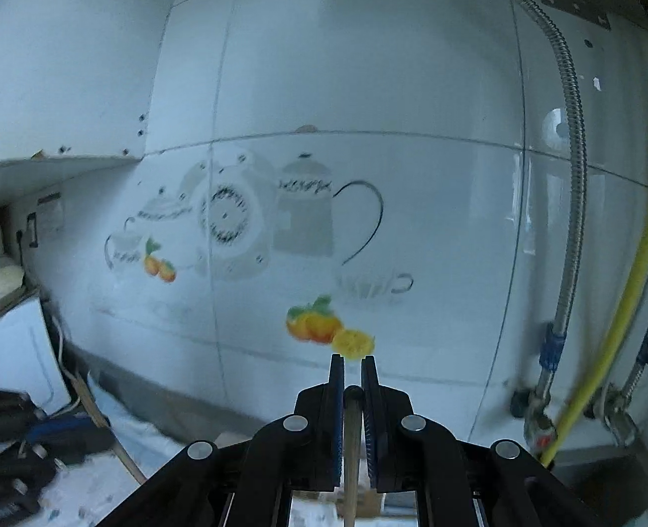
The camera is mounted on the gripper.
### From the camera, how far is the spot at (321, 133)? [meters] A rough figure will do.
Its depth is about 0.28 meters.

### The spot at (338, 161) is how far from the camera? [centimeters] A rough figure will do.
Approximately 28 centimeters.

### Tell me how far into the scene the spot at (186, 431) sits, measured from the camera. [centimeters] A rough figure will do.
The spot at (186, 431) sits about 41 centimeters away.

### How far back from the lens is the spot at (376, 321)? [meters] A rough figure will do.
Estimated at 0.30 meters.

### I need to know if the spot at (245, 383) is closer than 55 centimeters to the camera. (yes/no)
Yes

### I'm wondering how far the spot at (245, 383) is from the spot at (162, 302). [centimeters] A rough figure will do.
It comes to 16 centimeters.

